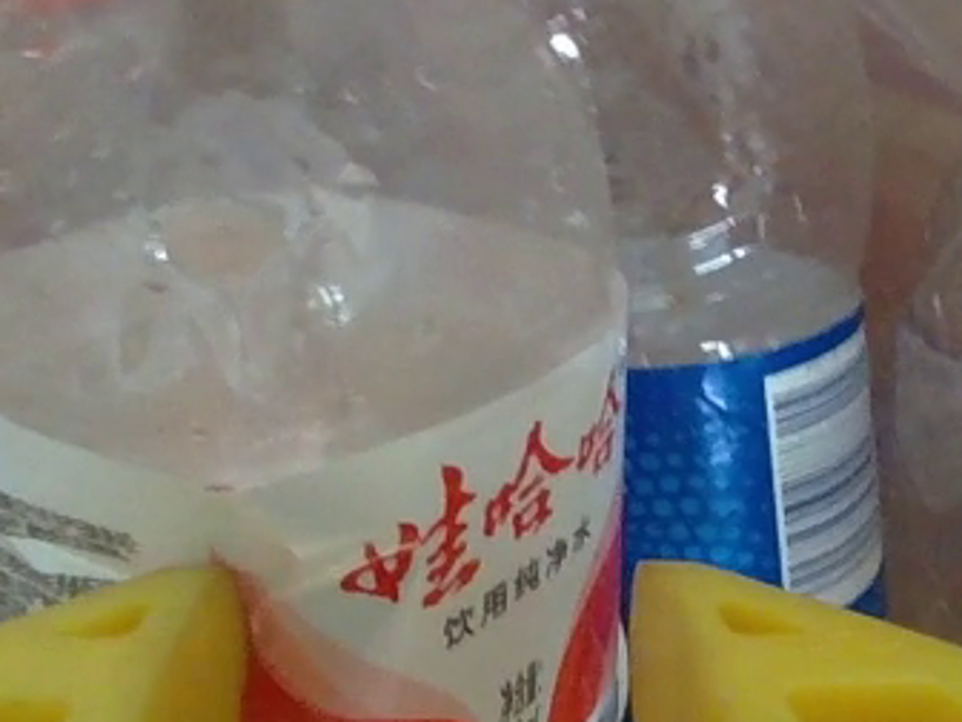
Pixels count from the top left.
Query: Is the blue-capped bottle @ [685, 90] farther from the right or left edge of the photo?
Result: Left.
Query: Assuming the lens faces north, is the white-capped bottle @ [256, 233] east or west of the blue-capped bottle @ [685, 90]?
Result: West.
